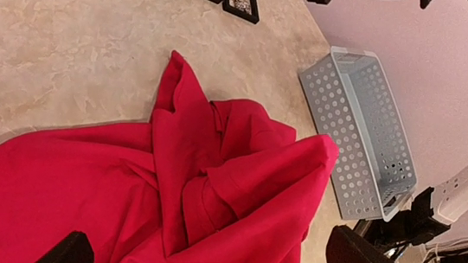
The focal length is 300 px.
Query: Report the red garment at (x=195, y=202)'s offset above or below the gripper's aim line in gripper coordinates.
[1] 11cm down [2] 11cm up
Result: [1] 11cm down
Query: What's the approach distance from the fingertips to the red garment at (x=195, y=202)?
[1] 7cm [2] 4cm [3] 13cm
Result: [3] 13cm
